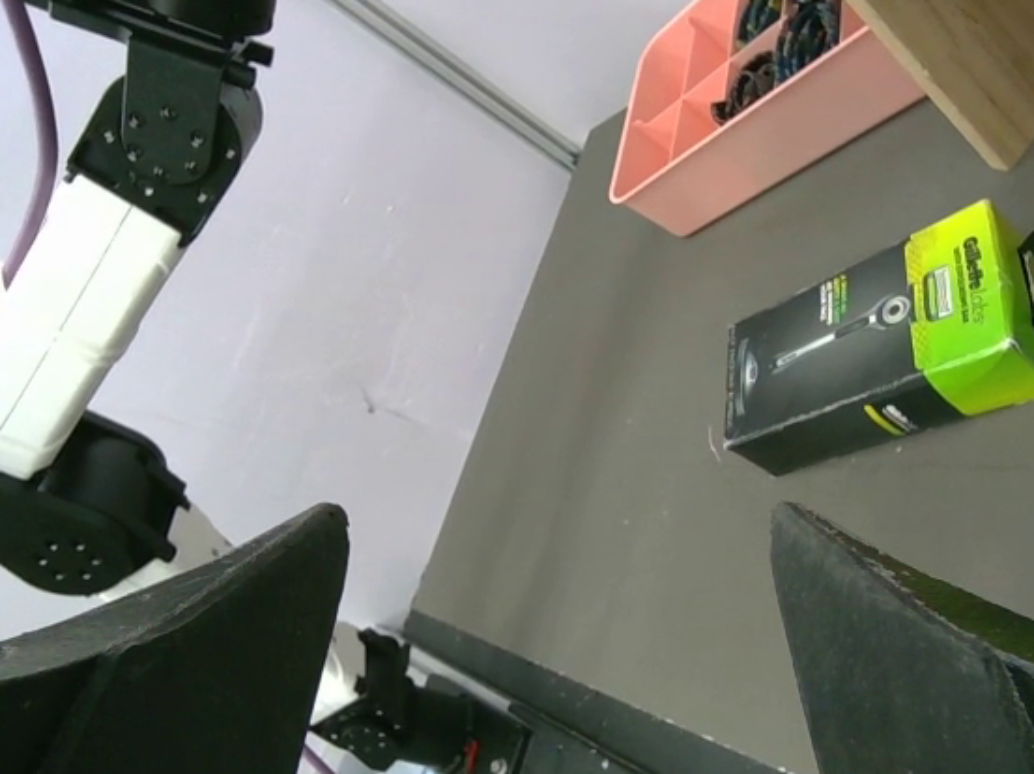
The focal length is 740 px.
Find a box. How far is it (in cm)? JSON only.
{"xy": [926, 337], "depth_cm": 38.6}
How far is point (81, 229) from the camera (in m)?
0.334
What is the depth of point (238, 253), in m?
0.868
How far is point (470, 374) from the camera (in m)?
1.028
